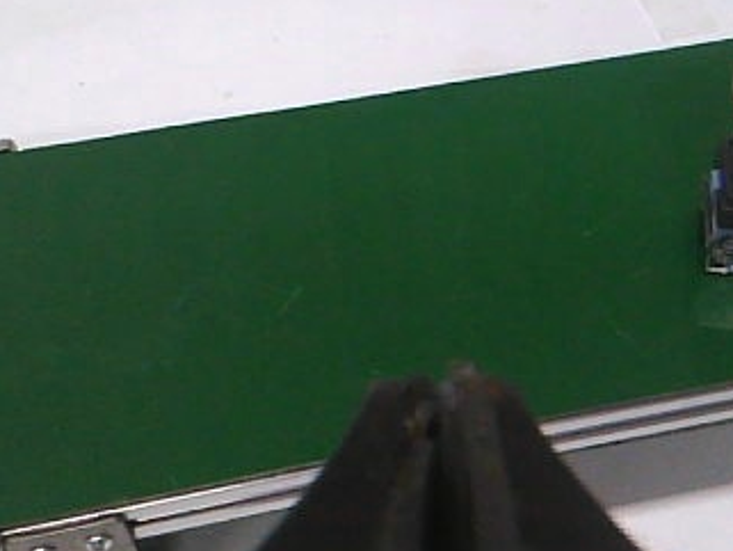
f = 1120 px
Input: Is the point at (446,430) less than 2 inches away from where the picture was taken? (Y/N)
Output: N
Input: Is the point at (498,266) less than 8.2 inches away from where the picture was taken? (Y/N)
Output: N
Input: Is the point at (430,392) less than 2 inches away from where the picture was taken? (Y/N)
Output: N
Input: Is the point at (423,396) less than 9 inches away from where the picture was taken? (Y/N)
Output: Y
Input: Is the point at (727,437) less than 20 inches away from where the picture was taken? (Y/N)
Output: Y
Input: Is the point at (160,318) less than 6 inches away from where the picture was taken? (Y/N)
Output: N
